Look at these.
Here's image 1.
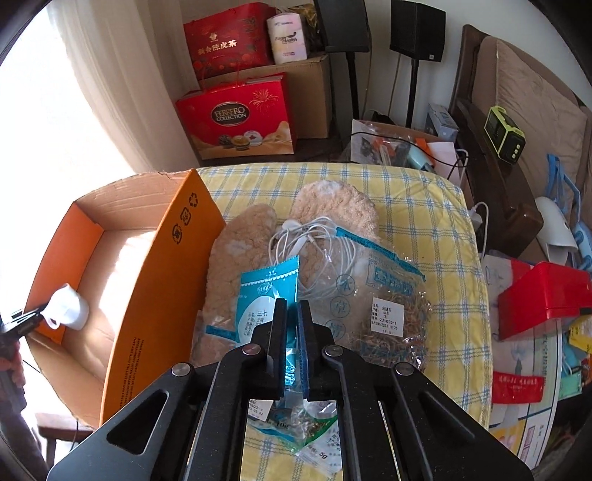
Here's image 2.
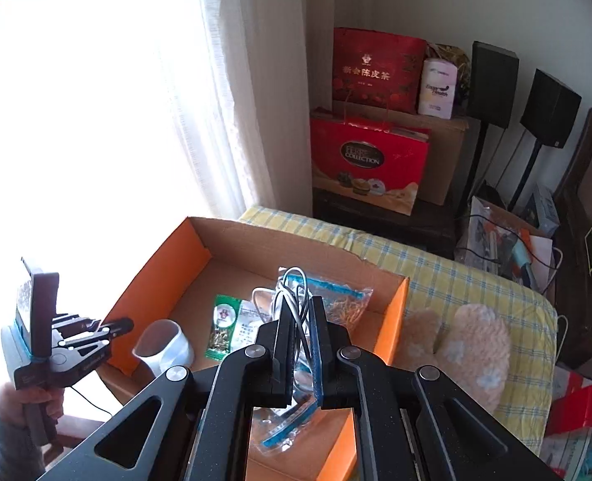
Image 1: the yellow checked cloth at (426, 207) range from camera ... 9.8 inches
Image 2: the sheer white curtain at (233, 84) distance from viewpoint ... 12.5 inches
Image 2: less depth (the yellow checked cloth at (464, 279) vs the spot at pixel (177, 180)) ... the yellow checked cloth at (464, 279)
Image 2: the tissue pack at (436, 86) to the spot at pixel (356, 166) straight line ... 12.6 inches
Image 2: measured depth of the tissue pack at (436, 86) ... 19.4 inches
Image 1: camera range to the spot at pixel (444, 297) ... 7.3 inches
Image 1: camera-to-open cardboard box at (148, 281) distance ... 5.4 inches
